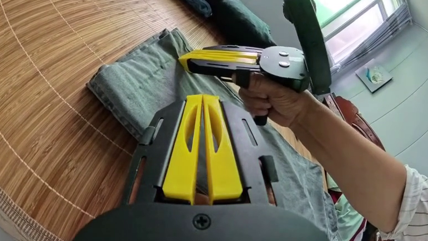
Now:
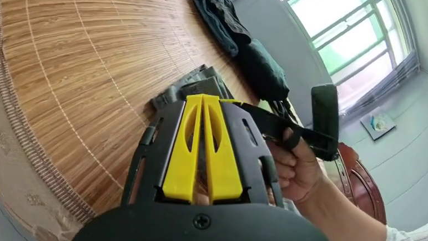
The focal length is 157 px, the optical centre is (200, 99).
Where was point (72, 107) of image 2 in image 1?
[1, 116]
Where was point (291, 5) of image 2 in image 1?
out of view
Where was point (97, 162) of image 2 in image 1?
[31, 171]
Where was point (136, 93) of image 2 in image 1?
[70, 80]
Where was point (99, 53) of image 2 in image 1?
[25, 48]
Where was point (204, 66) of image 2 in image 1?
[165, 30]
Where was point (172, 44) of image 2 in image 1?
[121, 14]
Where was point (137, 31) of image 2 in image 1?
[72, 10]
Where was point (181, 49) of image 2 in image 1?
[134, 17]
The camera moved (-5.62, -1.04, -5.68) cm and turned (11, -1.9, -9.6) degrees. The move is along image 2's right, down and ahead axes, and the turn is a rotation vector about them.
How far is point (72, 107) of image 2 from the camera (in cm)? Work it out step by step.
In image 1: (1, 116)
Lens distortion: too large to triangulate
Depth by eye ≈ 13.3 cm
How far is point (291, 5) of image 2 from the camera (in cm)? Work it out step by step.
In image 1: out of view, so can't triangulate
Depth by eye ≈ 197.8 cm
